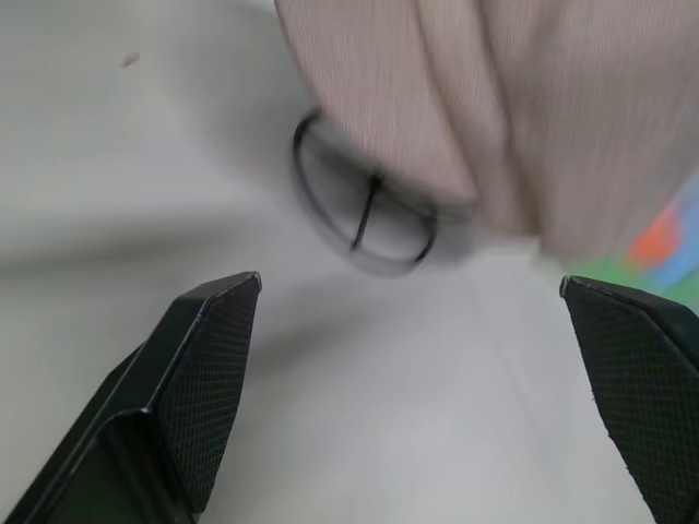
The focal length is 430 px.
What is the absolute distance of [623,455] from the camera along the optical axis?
0.08m

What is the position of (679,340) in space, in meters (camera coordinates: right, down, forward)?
(0.052, 0.012, 0.066)

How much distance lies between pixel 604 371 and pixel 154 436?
83mm

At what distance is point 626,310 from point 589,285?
0.02 meters

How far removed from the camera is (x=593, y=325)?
0.09 metres

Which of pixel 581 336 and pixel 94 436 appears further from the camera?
pixel 581 336

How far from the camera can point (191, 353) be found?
2.64 inches

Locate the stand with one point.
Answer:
(366,214)

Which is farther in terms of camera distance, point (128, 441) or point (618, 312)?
point (618, 312)

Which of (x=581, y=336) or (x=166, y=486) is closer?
(x=166, y=486)

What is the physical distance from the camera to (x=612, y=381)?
0.271 ft

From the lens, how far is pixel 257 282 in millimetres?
106

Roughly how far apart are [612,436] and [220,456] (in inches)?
2.95

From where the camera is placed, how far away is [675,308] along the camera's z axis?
0.240 ft

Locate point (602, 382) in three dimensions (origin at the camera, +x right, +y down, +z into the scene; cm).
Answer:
(5.2, 2.5, 8.7)

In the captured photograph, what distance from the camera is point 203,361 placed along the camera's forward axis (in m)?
0.07

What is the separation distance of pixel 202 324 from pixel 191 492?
0.087 ft

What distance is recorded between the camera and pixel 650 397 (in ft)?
0.23
